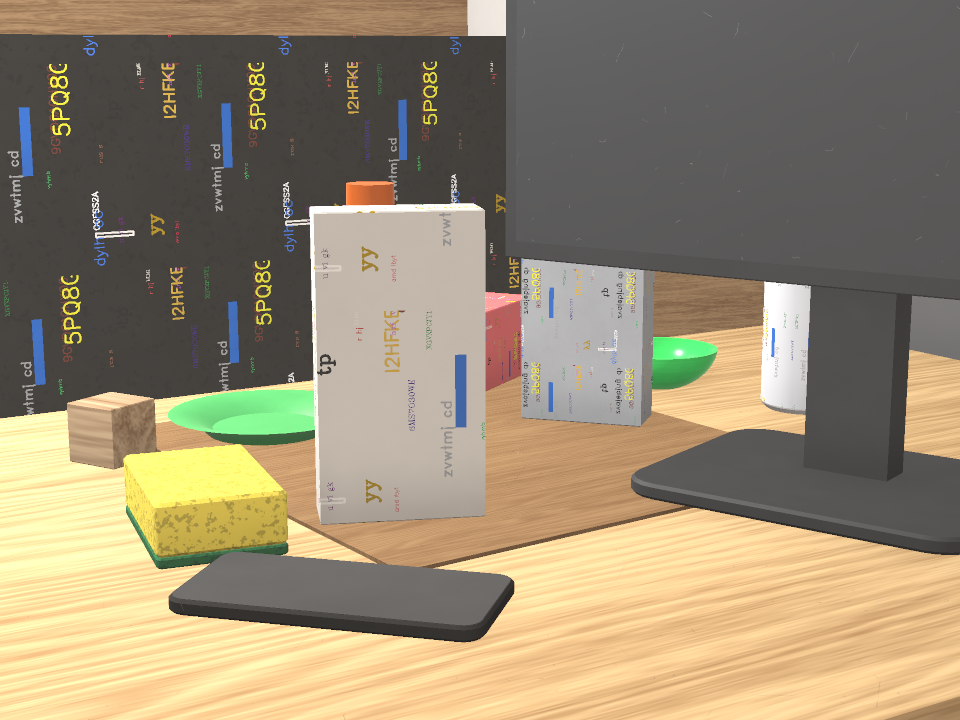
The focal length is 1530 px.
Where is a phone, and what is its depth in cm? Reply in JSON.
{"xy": [346, 596], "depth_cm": 75.0}
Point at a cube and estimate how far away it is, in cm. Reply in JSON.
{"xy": [110, 429], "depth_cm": 100.5}
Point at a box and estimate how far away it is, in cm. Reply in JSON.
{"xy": [399, 361], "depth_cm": 87.1}
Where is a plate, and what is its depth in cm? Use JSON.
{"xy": [251, 416], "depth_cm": 113.0}
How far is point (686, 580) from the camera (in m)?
0.797
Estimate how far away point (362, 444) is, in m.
0.877
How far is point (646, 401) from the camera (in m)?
1.126
